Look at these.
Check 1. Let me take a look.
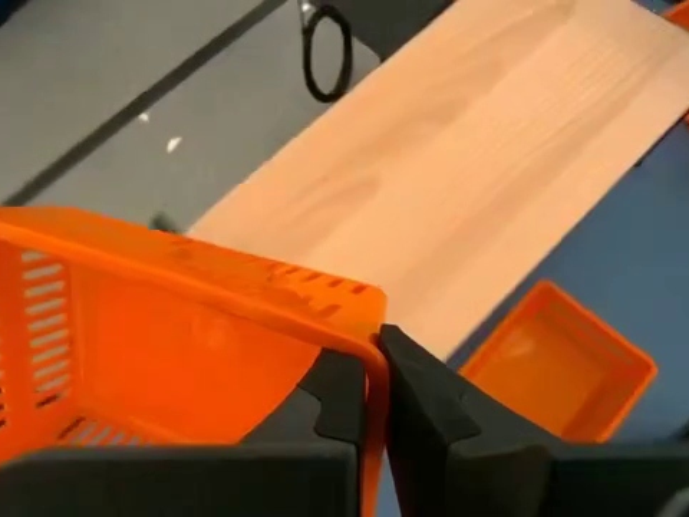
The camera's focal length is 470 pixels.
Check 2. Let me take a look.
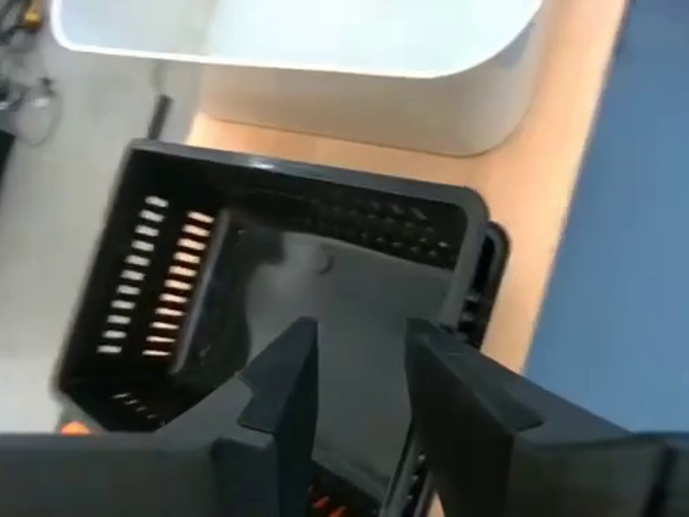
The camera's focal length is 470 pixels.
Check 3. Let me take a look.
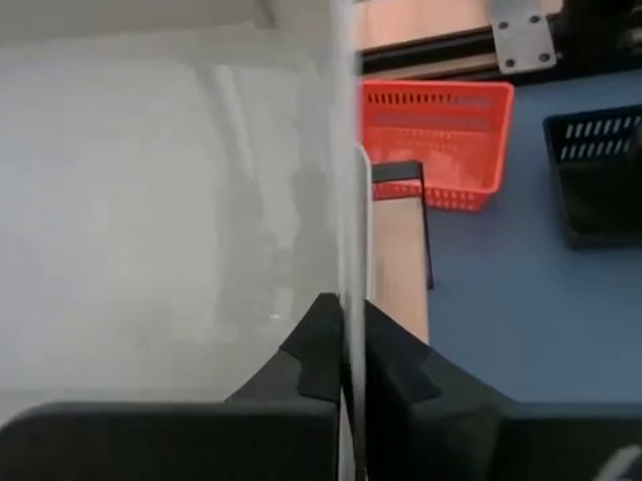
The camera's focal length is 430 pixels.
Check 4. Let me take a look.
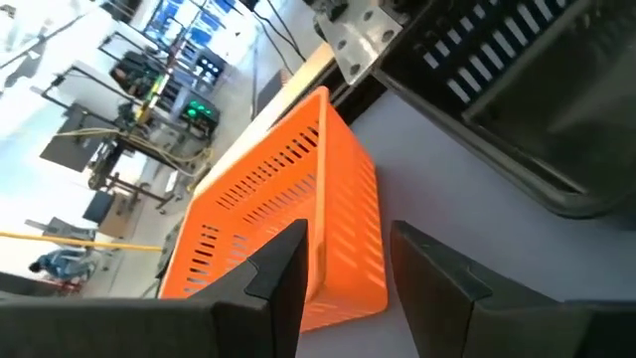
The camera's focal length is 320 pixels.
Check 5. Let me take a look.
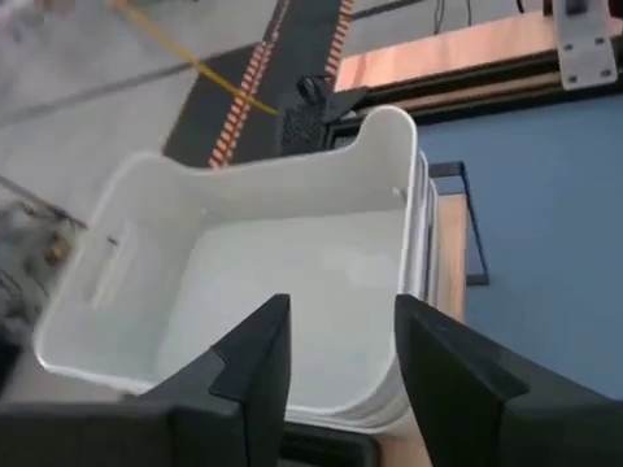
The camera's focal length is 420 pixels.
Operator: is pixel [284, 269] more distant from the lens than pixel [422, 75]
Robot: No
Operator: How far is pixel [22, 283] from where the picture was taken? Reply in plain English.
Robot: I'd estimate 2.083 m.
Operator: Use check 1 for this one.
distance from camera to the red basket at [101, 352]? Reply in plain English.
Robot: Roughly 0.178 m from the viewpoint.
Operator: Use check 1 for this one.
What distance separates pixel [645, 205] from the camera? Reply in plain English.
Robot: It's 0.478 m away.
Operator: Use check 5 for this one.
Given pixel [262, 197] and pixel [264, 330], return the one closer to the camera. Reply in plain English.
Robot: Pixel [264, 330], by the look of it.
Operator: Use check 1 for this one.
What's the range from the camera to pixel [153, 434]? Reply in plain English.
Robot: Roughly 0.181 m.
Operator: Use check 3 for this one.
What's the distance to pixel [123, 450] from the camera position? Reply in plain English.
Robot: It's about 0.035 m away.
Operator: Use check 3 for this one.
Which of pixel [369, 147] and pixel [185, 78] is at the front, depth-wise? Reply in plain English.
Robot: Pixel [185, 78].
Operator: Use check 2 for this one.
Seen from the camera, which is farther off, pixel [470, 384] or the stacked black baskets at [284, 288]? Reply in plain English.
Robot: It would be the stacked black baskets at [284, 288].
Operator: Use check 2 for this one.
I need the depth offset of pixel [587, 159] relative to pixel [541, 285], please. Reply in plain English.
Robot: That's about 0.139 m.
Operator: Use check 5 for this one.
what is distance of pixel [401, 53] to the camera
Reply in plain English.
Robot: It's 0.636 m away.
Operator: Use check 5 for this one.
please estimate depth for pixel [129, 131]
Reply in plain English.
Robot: I'd estimate 2.418 m.
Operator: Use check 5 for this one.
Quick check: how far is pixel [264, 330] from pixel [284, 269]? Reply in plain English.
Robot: It comes to 0.249 m.
